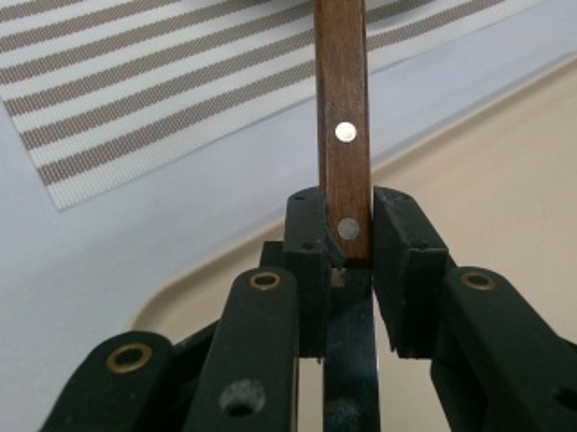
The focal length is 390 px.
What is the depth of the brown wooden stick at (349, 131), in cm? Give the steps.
Real size ≈ 1.3 cm
Edges: (320, 132), (368, 131)
Size in pixels = √((368 − 320)² + (132 − 131)²) = 48 px
Depth = focal length × real size ÷ size in pixels = 390 × 1.3 ÷ 48 = 10.6 cm
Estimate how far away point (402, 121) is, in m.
0.231
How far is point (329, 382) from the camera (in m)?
0.089
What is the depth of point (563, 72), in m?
0.257
